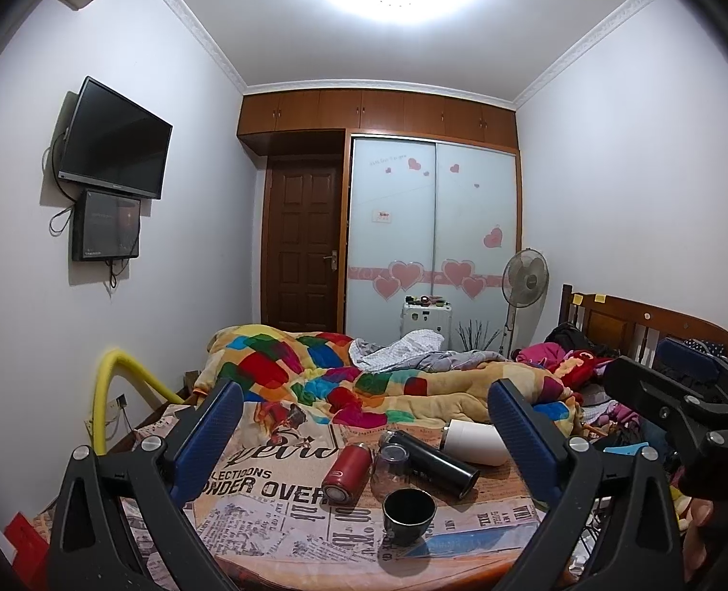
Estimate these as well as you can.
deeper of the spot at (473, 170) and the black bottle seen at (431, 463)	The spot at (473, 170)
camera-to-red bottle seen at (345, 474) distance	425 mm
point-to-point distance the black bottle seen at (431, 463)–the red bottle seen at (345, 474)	154 mm
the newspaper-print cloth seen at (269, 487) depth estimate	438 mm
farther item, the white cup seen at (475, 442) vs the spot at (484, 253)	The spot at (484, 253)
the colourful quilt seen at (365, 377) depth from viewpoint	1085 mm
